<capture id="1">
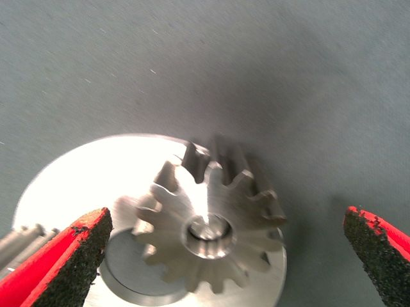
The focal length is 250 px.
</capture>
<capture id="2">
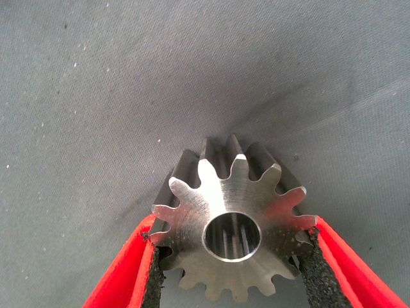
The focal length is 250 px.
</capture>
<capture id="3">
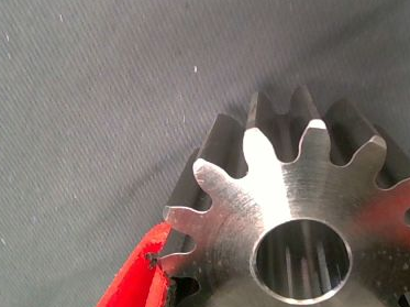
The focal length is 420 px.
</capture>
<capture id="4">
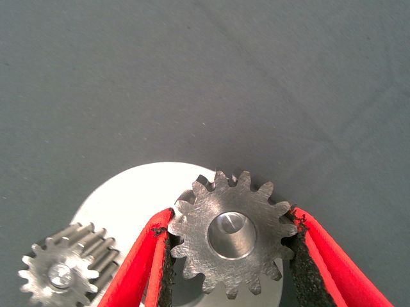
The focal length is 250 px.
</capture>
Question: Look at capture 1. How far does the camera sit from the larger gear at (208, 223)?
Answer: 8.5 cm.

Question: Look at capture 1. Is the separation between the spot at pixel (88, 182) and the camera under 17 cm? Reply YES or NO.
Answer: YES.

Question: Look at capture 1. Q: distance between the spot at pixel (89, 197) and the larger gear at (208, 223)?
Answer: 6.4 cm.

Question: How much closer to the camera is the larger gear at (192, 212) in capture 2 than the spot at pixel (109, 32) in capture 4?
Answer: 9.3 cm.

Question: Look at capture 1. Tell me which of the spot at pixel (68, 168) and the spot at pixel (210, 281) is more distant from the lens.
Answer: The spot at pixel (68, 168).

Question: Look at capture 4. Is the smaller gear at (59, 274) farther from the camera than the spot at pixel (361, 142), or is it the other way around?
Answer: The spot at pixel (361, 142).

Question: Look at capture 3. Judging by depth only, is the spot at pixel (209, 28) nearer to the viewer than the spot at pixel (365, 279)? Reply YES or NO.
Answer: NO.

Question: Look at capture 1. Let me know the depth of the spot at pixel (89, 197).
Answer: 11.6 cm.

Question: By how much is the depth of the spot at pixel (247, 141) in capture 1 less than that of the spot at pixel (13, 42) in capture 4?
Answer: 5.5 cm.

